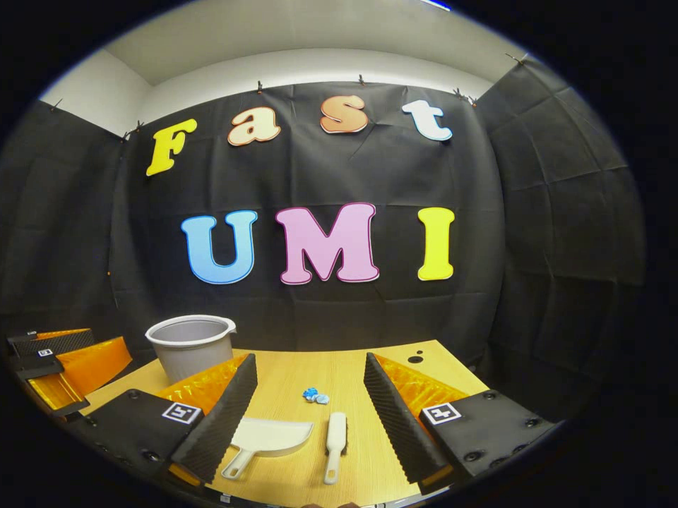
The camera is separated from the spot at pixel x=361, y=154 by 32.9 in.
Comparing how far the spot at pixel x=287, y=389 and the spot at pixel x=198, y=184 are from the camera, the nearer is the spot at pixel x=287, y=389.
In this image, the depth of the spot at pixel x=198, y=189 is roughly 29.9 in.
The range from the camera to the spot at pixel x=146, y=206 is 28.3 in.
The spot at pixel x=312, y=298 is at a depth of 32.5 in.
